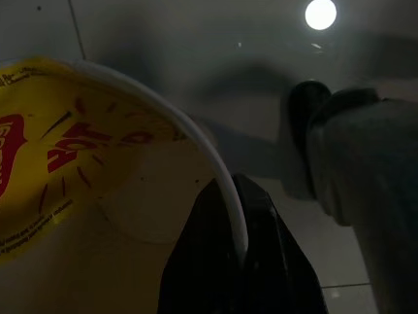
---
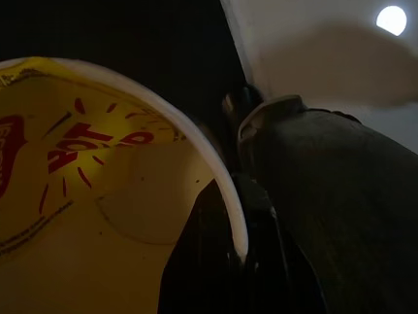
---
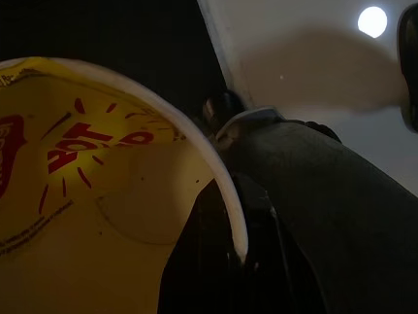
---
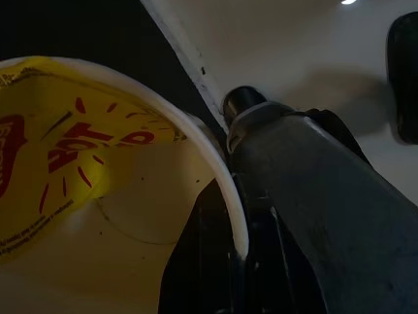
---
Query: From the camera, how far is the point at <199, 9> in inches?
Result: 21.9
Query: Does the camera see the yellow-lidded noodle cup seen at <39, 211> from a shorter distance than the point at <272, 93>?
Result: Yes
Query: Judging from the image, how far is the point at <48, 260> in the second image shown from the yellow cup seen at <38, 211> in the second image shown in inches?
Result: 0.7
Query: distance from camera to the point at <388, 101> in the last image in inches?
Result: 24.1
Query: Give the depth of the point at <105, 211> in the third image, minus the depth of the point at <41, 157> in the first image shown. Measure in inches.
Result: 1.9
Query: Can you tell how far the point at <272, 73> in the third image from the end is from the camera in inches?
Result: 23.3
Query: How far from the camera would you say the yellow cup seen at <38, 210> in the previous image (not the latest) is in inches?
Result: 4.9
